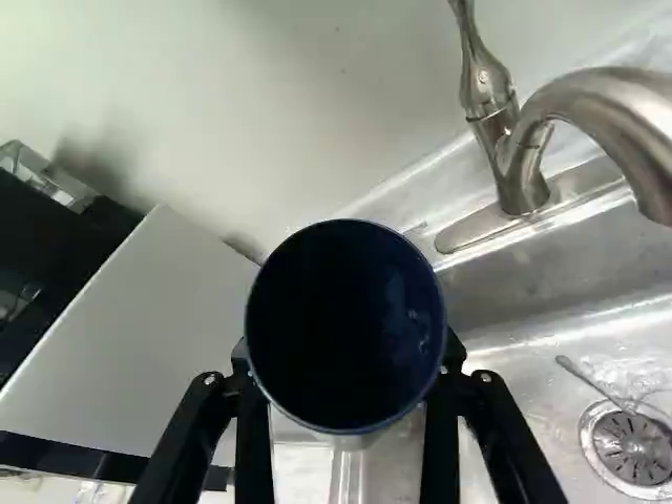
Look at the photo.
<question>The curved metal faucet at (599, 95) from the point at (245, 80), distance, in cm? Leave out the unit.</question>
<answer>39.0</answer>
<question>How far away from the viewer does the curved metal faucet at (599, 95) sit, in cm? Leave out the unit.</question>
<answer>11.9</answer>
<question>Give me the direct distance from the point at (496, 423) to the point at (450, 229). [cm] Leave out the unit.</question>
<answer>34.1</answer>
<question>I need to know which of the point at (496, 423) and the point at (450, 229) is farther from the camera.</question>
<answer>point at (450, 229)</answer>
<question>How much distance separates the camera from the point at (326, 81), in cm? Leave out the unit.</question>
<answer>34.2</answer>
<question>How far is the point at (501, 192) from me, looking through this camera, in cm? Leave out the unit.</question>
<answer>31.9</answer>
<question>I need to know if the point at (573, 261) is closer than 20 cm to the camera.</question>
<answer>No.</answer>
